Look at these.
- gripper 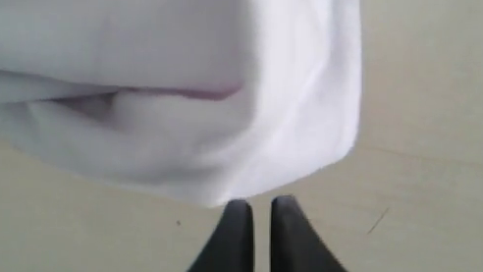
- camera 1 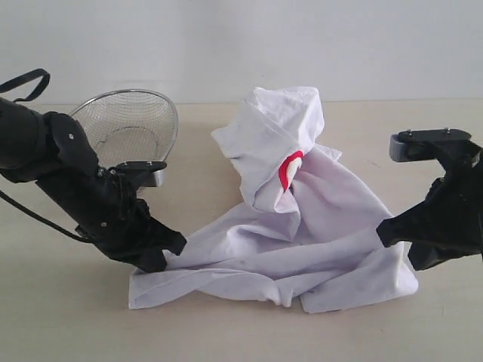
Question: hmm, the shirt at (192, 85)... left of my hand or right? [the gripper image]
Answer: left

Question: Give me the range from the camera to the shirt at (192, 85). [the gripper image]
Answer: 18.5 cm

